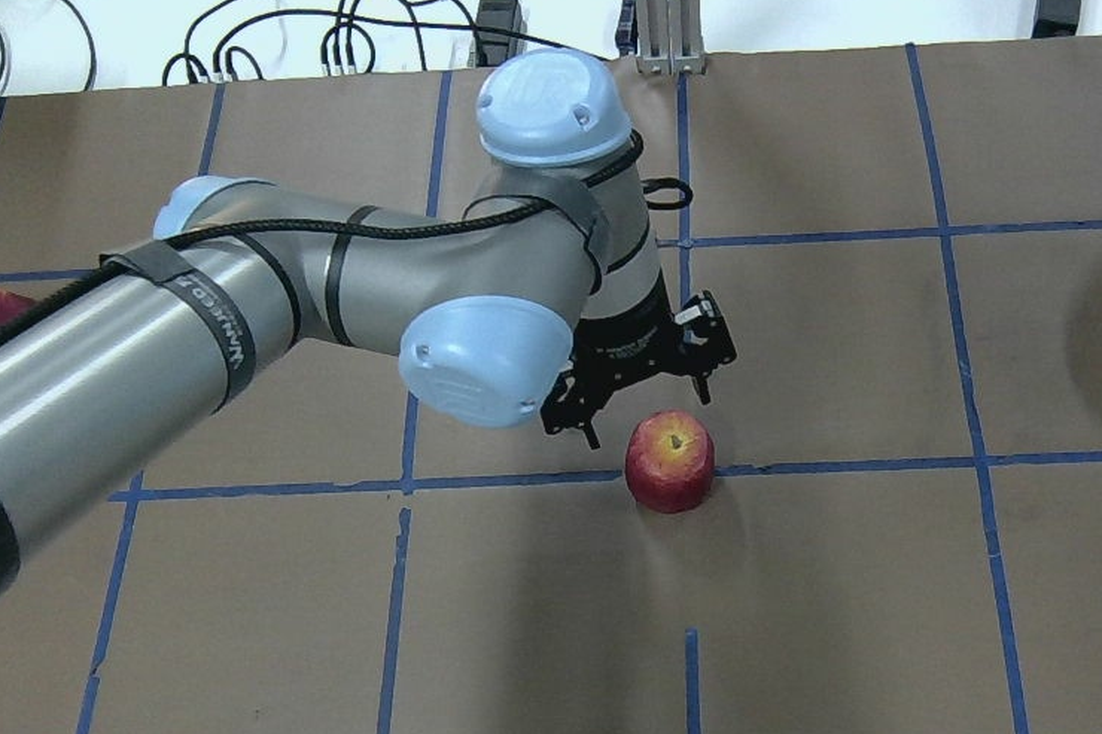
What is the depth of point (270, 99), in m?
1.091
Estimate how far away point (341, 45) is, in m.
1.172
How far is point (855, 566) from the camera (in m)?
0.840
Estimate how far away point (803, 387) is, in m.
0.909
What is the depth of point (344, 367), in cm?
94.8
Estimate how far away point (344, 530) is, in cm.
87.9
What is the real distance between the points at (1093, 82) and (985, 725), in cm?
66.2
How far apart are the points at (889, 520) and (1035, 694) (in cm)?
17.6
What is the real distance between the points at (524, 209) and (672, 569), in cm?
40.0
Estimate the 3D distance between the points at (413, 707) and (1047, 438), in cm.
56.5
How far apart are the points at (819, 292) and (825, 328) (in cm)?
3.8
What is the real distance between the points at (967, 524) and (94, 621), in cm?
72.5
